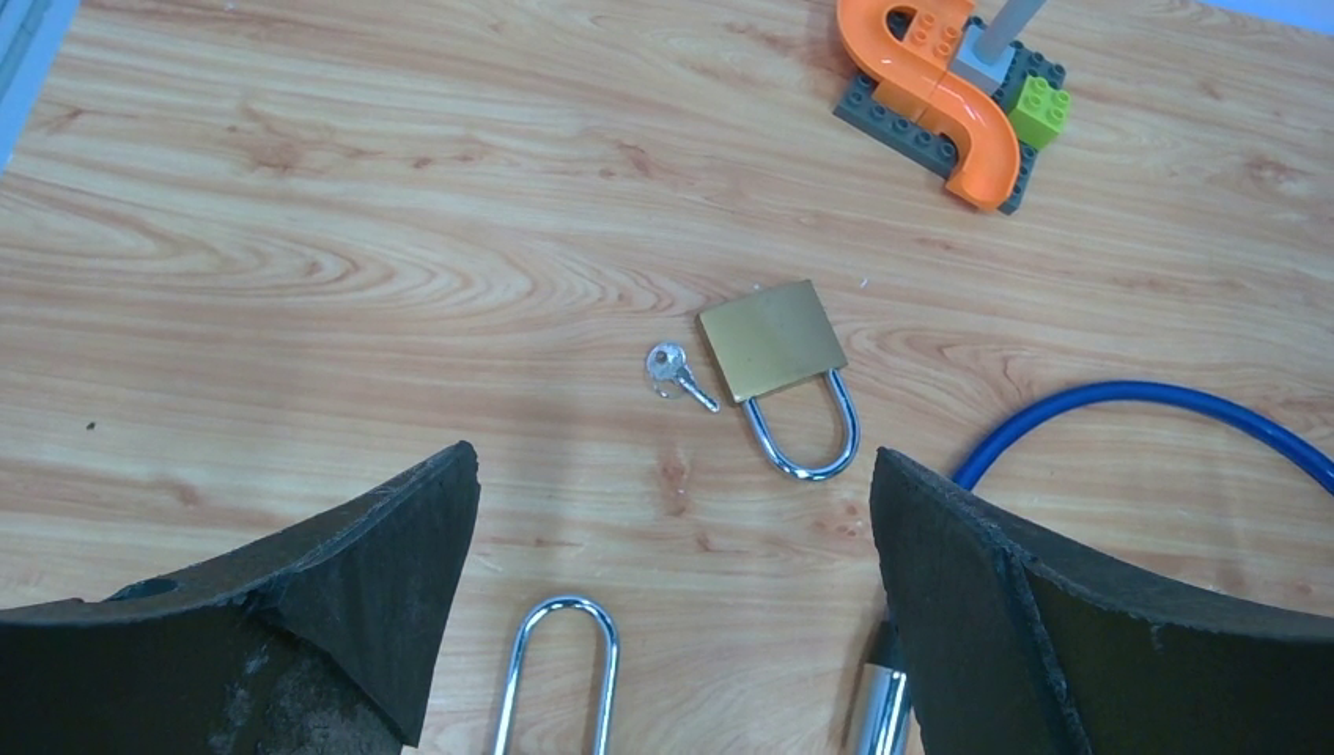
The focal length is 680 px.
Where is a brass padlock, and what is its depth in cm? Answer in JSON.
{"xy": [771, 337], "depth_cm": 34.4}
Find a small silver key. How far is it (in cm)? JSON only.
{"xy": [669, 370], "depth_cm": 34.1}
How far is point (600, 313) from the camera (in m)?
0.347
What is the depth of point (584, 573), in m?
0.307
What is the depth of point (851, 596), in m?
0.328
